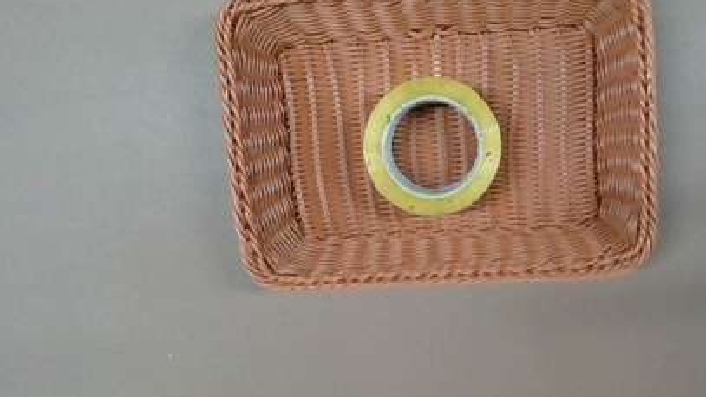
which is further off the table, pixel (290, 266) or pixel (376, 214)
It's pixel (290, 266).
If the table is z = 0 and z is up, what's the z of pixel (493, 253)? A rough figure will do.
It's 33 mm up.
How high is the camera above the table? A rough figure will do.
The camera is at 603 mm.
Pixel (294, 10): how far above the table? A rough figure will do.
It's 44 mm up.
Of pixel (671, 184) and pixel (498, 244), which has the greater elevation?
Pixel (498, 244) is higher.
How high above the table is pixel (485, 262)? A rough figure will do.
It's 44 mm up.
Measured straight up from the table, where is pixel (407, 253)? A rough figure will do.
It's 26 mm up.
